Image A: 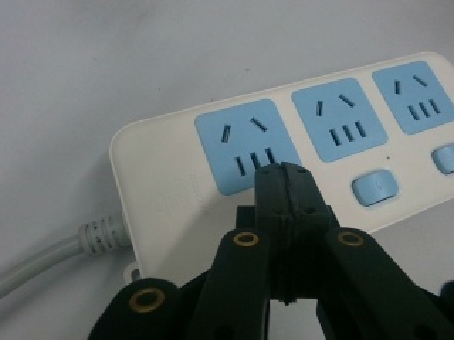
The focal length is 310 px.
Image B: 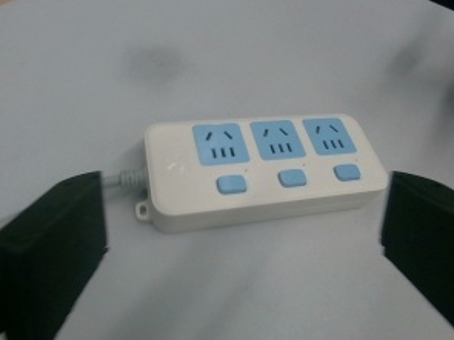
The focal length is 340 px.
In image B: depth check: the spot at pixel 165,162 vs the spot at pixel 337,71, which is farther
the spot at pixel 337,71
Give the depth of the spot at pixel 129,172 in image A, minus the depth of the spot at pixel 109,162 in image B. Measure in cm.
-12.5 cm
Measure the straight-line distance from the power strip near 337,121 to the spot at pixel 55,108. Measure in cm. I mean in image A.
13.1 cm
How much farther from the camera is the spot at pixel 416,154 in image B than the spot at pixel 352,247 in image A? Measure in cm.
23.5 cm
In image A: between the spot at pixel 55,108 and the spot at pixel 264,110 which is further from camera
the spot at pixel 55,108
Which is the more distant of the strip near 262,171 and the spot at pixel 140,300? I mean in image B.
the strip near 262,171
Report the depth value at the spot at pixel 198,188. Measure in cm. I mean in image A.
11.4 cm
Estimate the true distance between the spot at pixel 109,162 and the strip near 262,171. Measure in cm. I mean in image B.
11.0 cm
